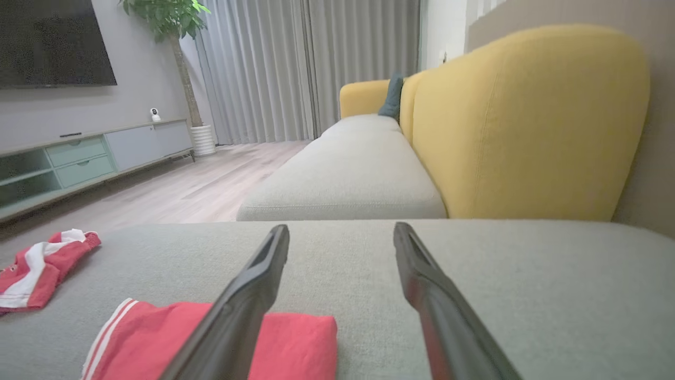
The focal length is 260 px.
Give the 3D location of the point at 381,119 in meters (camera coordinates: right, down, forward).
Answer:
(0.385, -0.809, 2.282)

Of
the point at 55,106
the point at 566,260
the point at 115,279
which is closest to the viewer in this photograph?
the point at 566,260

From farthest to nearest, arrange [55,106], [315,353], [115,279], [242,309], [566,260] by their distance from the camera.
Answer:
[55,106] > [115,279] > [566,260] > [315,353] > [242,309]

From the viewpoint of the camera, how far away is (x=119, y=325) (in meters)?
0.222

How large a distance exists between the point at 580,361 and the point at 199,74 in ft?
15.125

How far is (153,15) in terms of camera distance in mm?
2723

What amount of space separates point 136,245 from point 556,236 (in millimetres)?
686

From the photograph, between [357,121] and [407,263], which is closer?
[407,263]

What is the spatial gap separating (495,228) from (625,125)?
32.3 cm

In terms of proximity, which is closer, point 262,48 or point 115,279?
point 115,279

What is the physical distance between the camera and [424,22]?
2.871 metres

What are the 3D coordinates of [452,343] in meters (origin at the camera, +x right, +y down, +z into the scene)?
(0.028, 0.032, 0.062)

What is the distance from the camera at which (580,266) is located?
300 mm

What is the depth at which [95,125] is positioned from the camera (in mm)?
2288

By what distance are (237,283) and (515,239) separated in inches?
15.93

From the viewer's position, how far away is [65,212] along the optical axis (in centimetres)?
181.7

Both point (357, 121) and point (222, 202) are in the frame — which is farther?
point (357, 121)

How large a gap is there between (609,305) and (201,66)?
4.654 m

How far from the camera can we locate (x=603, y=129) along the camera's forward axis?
441 mm

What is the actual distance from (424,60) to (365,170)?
2.749 m

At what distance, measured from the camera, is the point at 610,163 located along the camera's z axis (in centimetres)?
46.5

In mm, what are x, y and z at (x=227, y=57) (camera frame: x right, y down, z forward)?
(-1550, -2161, 3600)

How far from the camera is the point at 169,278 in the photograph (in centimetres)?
34.6
